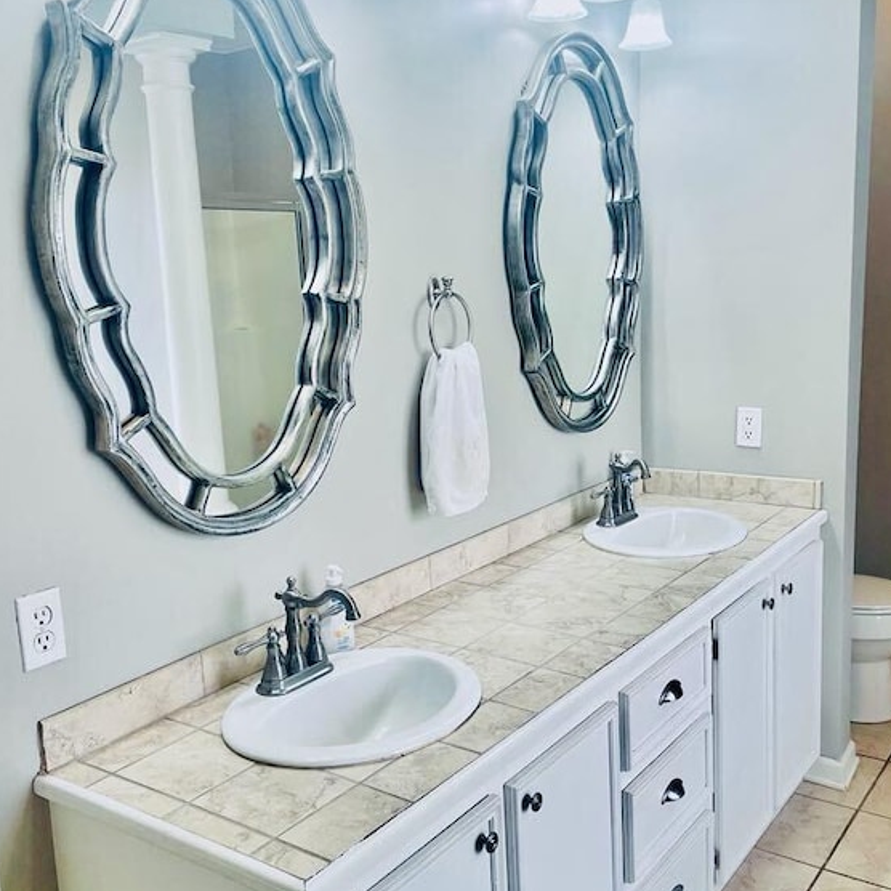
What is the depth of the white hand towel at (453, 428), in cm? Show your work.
Opposite edges: (449, 347), (458, 515)
Physical size ≈ 35.8 cm
Size in pixels = √((458 - 449)² + (515 - 347)²) = 168 px
Focal length ≈ 1060 px
Distance = focal length × physical size / size in pixels = 1060 × 35.8 / 168 = 225.9 cm
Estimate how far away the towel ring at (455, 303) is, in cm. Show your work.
Opposite edges: (438, 277), (440, 354)
Physical size ≈ 16.7 cm
Size in pixels = √((440 - 438)² + (354 - 277)²) = 77 px
Distance = focal length × physical size / size in pixels = 1060 × 16.7 / 77 = 229.9 cm
